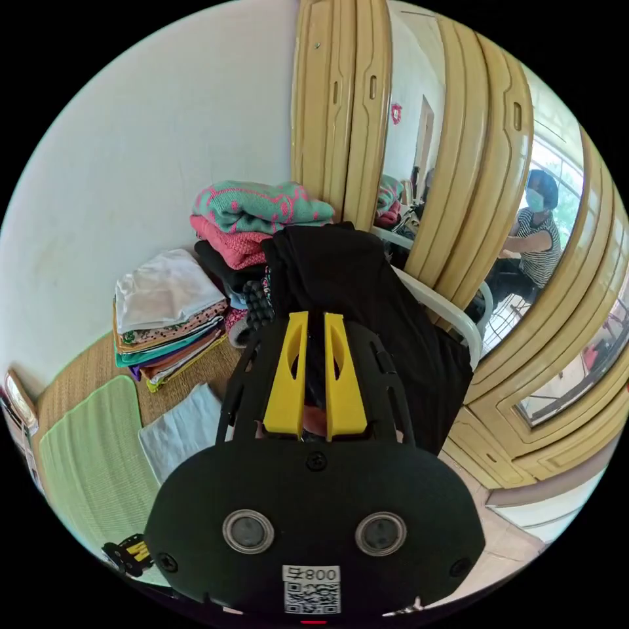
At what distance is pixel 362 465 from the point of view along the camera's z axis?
0.043m

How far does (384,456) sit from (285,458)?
30 mm

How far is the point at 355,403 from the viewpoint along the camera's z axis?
0.067 metres

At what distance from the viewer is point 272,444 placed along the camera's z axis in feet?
0.157

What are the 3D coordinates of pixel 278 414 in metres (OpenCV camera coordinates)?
(-0.014, 0.035, 0.063)

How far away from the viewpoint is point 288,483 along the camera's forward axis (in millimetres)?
39

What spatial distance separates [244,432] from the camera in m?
0.055

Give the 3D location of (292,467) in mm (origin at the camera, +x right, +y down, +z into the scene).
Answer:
(-7, 42, 43)

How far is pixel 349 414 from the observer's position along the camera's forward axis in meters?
0.064

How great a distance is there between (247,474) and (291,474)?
0.042 ft

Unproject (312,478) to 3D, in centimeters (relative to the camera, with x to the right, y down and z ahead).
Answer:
(-0.1, 4.4, 4.0)

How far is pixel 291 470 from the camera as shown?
0.042 meters

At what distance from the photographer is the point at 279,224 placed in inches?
13.86

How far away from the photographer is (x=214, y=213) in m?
0.281
